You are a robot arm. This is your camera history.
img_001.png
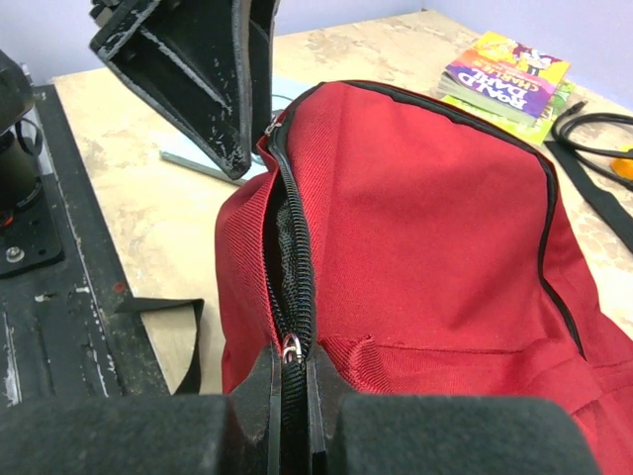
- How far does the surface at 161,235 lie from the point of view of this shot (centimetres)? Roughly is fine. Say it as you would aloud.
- Forty centimetres
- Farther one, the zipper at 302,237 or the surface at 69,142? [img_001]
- The surface at 69,142
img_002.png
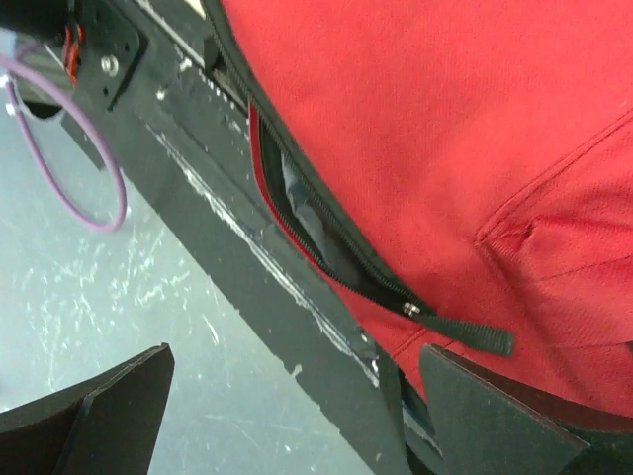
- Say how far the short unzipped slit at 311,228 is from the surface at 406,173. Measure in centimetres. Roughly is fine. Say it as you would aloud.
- Six centimetres
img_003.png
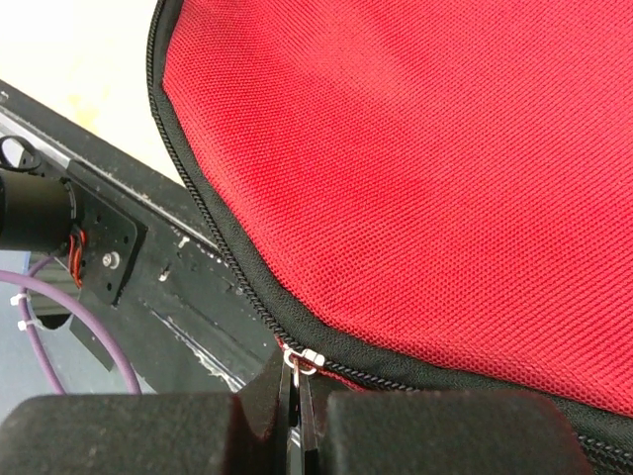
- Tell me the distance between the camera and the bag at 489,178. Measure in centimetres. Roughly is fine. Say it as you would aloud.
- Thirteen centimetres
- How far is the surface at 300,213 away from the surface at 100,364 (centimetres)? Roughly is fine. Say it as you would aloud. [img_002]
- Thirty-one centimetres
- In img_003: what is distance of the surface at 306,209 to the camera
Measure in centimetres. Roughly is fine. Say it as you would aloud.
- Thirteen centimetres
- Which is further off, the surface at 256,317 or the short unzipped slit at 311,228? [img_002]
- The surface at 256,317
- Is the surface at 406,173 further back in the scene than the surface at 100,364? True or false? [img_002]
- False
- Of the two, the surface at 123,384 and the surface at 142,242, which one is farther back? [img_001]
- The surface at 142,242
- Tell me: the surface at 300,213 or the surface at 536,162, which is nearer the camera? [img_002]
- The surface at 536,162
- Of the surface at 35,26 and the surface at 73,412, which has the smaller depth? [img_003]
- The surface at 73,412
